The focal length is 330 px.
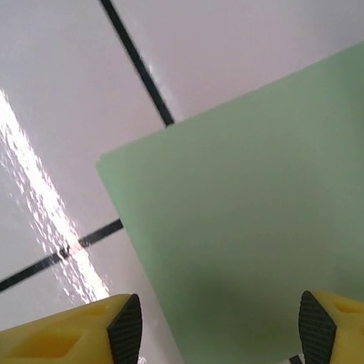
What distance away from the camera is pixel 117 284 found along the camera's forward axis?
0.13 metres

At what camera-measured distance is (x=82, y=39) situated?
0.412ft

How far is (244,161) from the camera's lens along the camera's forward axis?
12.1 cm

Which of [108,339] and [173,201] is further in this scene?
[173,201]

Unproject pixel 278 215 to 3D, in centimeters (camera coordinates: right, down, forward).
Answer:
(3.6, 1.3, 12.0)

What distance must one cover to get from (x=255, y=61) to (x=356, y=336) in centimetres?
9.5

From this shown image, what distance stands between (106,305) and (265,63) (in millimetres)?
96

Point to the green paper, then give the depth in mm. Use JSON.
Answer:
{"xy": [307, 194], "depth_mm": 119}

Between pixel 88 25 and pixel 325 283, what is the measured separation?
12.9 cm

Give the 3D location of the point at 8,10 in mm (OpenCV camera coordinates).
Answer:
(-62, -62, 128)

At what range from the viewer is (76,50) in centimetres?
12.6

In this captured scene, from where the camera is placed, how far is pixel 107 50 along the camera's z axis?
0.12 meters

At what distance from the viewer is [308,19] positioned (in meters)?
0.12

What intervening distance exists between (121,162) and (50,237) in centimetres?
3.8

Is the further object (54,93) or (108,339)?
(54,93)

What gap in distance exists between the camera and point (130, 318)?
85mm

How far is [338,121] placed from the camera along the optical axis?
0.12 m
